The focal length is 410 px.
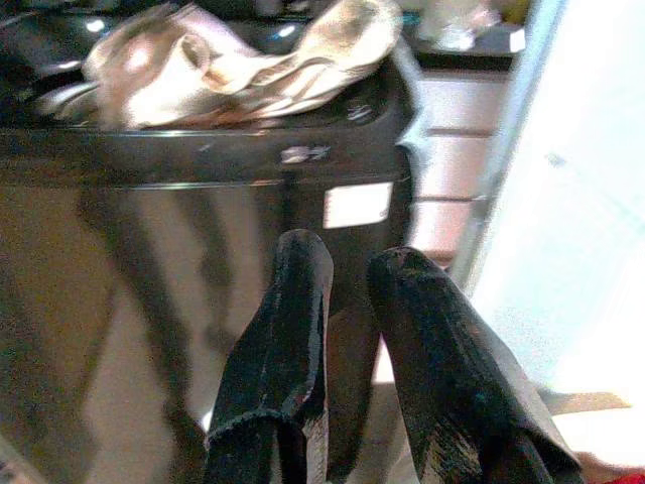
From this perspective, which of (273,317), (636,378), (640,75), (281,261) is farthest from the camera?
(636,378)

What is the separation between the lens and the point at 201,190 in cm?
39.6

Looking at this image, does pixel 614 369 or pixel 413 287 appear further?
pixel 614 369

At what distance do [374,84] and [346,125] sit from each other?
75mm

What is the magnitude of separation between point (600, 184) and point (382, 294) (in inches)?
9.79

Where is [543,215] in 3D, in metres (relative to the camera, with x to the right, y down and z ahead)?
(0.175, -0.017, 0.321)

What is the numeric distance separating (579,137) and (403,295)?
272 millimetres

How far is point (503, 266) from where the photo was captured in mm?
377

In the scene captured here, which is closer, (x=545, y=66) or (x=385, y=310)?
(x=385, y=310)

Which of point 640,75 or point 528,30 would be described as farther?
point 528,30

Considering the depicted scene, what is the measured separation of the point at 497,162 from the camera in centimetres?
36.7

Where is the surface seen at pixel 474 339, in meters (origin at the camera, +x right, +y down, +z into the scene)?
(0.024, 0.016, 0.063)

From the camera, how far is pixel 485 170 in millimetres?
380

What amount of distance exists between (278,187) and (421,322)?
345 millimetres

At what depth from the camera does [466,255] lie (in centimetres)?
42.2

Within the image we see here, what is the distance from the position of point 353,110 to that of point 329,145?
0.053 m

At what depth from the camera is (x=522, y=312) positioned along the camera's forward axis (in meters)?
0.352

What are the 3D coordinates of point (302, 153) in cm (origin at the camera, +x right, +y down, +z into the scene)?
(-1.8, -8.0, 39.0)

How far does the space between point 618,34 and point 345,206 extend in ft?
0.822

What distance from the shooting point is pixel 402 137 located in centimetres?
40.3

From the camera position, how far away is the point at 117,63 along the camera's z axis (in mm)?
405

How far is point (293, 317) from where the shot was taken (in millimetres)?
66

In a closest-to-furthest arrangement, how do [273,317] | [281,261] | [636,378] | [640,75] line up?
[273,317], [281,261], [640,75], [636,378]
